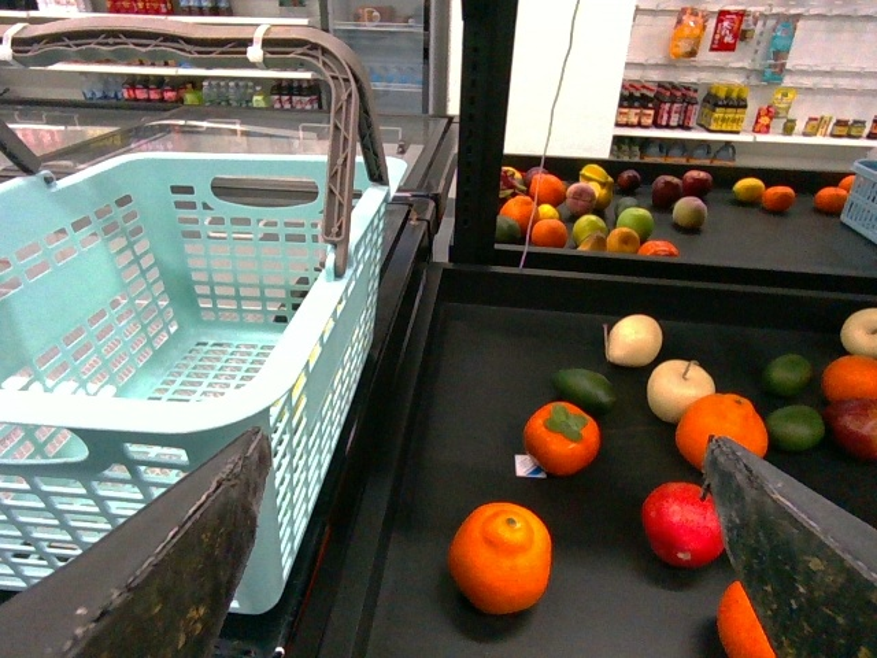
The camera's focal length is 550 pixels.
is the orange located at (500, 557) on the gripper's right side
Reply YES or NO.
YES
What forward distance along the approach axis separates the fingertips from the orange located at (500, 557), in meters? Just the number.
0.224
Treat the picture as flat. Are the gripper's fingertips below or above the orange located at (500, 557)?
above
